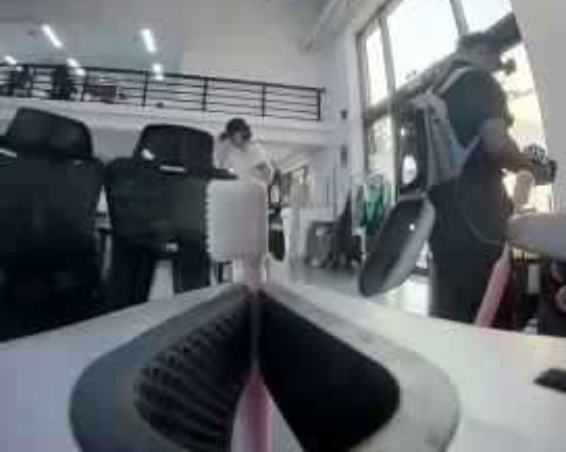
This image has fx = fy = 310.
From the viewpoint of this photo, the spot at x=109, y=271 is 47.4 in away.
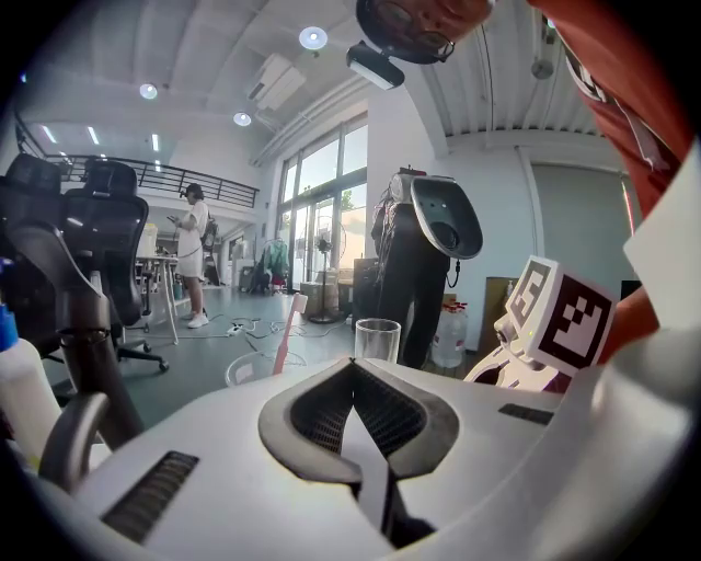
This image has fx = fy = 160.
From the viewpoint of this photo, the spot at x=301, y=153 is 176.7 in away.
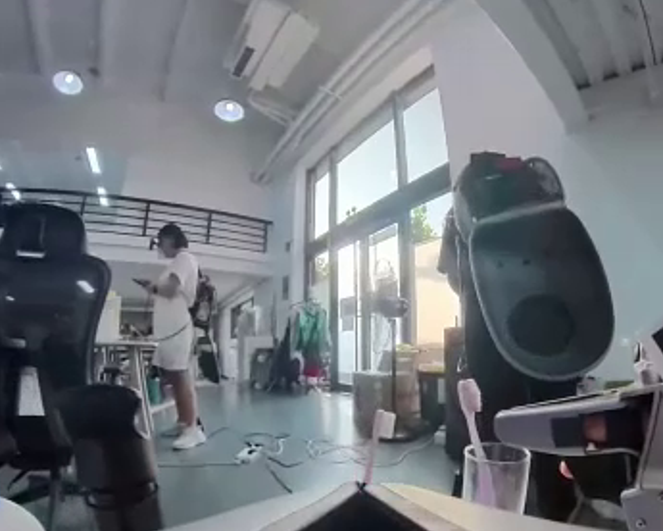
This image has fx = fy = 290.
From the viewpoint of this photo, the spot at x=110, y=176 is 211.2 in away.
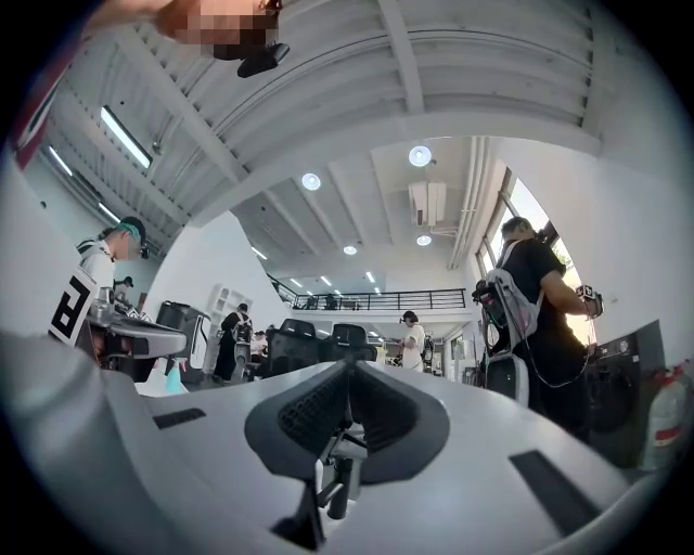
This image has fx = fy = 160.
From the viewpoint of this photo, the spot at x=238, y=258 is 150.3 in away.
